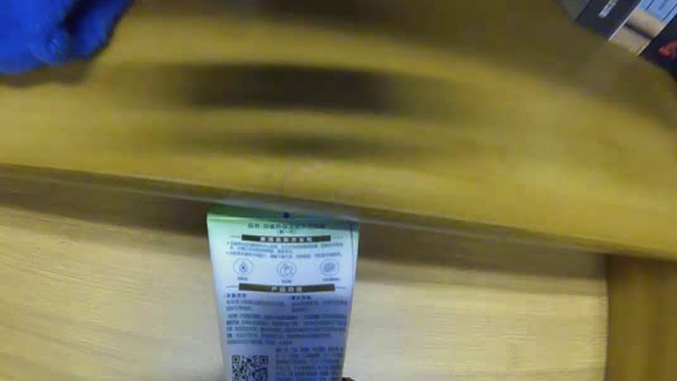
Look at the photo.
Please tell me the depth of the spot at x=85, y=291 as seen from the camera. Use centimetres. 21.2 centimetres
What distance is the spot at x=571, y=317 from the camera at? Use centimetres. 25.6 centimetres
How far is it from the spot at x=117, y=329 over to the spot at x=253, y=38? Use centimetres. 19.8 centimetres
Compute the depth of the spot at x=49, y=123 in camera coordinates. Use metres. 0.129 metres
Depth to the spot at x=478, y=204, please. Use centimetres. 14.3 centimetres
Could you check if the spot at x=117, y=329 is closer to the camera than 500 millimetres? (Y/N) Y
